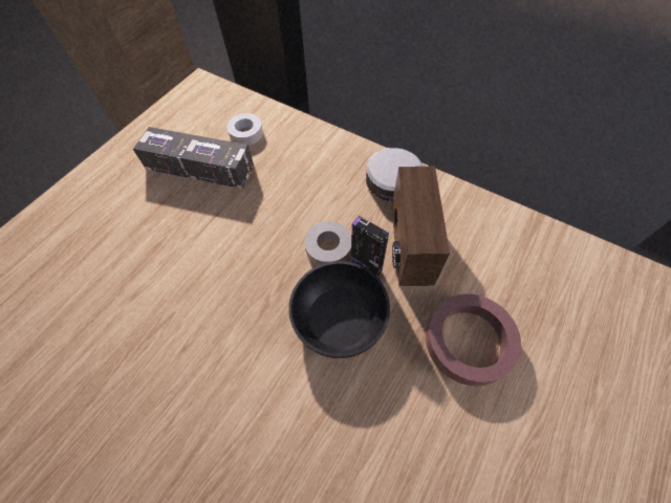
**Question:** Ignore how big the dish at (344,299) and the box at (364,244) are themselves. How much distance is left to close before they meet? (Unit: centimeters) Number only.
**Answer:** 1.3

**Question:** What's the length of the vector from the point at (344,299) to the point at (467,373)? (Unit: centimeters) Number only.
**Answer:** 17.2

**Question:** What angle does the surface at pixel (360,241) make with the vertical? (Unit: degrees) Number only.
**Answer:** 0

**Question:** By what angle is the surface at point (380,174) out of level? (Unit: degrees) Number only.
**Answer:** 1

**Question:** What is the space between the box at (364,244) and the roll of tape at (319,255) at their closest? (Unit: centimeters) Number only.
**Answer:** 0.7

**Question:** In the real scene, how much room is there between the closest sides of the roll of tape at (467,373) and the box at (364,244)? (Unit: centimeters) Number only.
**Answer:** 8.7

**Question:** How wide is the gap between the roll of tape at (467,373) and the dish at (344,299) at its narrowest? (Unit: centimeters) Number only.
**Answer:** 5.1

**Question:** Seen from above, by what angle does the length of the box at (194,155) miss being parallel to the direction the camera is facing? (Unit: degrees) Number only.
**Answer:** 73

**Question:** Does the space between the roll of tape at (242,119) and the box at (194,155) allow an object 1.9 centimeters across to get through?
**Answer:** yes

